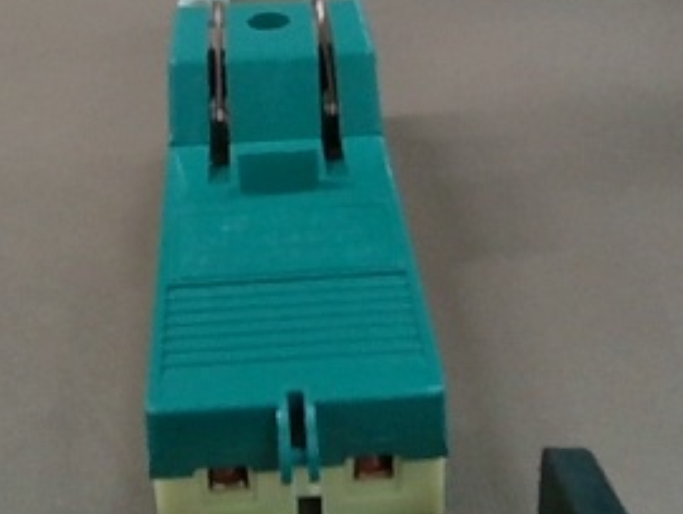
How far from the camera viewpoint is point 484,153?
0.812 ft

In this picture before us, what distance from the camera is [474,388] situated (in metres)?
0.18

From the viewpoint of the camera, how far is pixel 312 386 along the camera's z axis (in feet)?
0.47

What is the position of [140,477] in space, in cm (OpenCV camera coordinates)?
(-3.4, 3.6, 16.8)

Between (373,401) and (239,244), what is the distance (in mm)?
41

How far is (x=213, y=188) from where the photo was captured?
181 mm

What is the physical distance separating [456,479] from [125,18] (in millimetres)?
209

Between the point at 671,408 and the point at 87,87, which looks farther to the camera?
the point at 87,87

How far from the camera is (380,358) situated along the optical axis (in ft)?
0.48

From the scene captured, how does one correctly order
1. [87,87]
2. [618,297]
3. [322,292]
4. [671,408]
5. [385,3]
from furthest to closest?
[385,3] > [87,87] > [618,297] > [671,408] > [322,292]

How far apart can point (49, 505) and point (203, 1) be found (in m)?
0.11

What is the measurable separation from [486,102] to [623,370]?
10.5cm

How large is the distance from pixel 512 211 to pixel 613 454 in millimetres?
72

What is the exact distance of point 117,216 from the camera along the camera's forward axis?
0.23 metres

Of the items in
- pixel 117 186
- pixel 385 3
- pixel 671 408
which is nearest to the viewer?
pixel 671 408

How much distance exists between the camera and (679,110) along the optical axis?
26.4 centimetres

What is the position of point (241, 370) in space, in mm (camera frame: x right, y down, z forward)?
(-15, 16, 146)

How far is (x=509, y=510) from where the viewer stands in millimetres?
163

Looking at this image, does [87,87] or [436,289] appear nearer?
[436,289]

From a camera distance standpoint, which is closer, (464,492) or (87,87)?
(464,492)

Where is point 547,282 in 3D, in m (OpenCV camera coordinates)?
(0.043, 0.005, 0.207)

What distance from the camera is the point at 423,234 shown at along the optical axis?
0.725 feet

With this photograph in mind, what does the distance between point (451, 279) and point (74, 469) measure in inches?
3.31
